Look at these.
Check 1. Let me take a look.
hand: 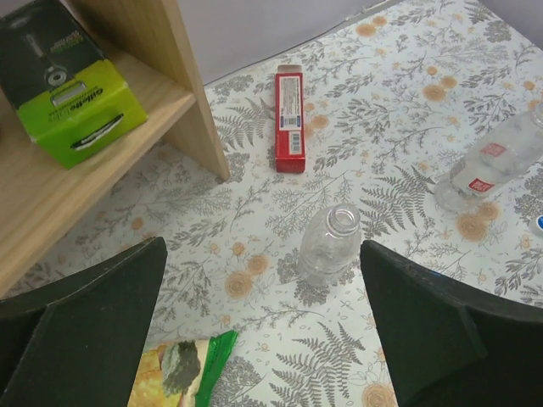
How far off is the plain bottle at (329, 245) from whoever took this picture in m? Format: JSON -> {"estimate_m": 0.334}
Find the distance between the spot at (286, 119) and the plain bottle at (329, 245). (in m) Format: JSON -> {"estimate_m": 0.290}
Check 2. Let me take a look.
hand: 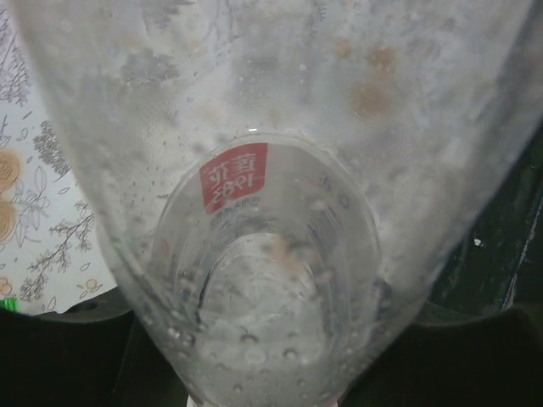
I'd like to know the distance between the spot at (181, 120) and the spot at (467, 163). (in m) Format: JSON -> {"estimate_m": 0.253}
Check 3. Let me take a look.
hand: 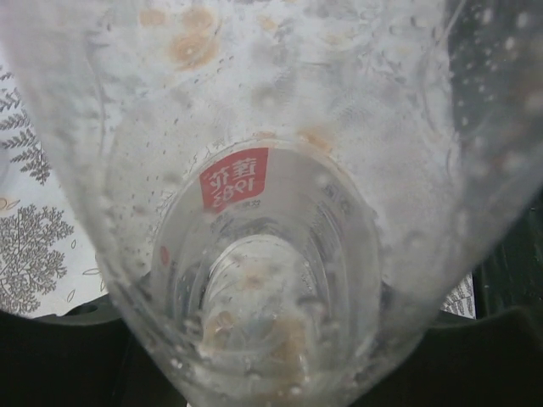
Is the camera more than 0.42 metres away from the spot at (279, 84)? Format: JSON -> {"estimate": false}
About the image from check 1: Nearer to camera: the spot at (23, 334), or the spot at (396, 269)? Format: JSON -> {"estimate": "spot at (23, 334)"}
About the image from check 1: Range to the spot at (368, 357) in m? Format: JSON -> {"estimate_m": 0.444}
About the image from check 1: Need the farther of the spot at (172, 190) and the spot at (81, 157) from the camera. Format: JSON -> {"estimate": "spot at (172, 190)"}
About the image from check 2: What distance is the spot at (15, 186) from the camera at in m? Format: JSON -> {"estimate_m": 0.258}
